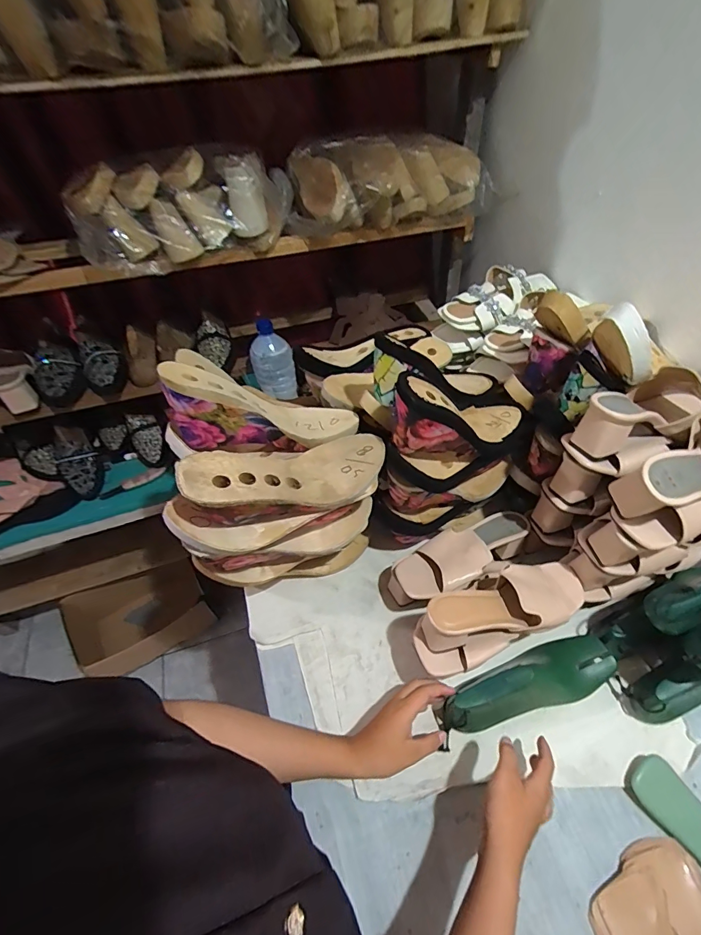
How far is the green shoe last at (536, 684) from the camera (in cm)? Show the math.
Edge pixels: (435, 714), (615, 658)
Actual size ≈ 25.3 cm
Size in pixels = √((615 − 435)² + (714 − 658)²) = 189 px
Focal length ≈ 420 px
Distance from the camera = focal length × actual size / size in pixels = 420 × 25.3 / 189 = 56.2 cm
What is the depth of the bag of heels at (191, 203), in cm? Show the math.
Edge pixels: (73, 228), (291, 188)
Actual size ≈ 38.4 cm
Size in pixels = √((291 − 73)² + (228 − 188)²) = 222 px
Distance from the camera = focal length × actual size / size in pixels = 420 × 38.4 / 222 = 72.6 cm
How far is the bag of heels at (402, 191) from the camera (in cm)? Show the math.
Edge pixels: (293, 191), (487, 173)
Actual size ≈ 38.2 cm
Size in pixels = √((487 − 293)² + (191 − 173)²) = 195 px
Distance from the camera = focal length × actual size / size in pixels = 420 × 38.2 / 195 = 82.3 cm
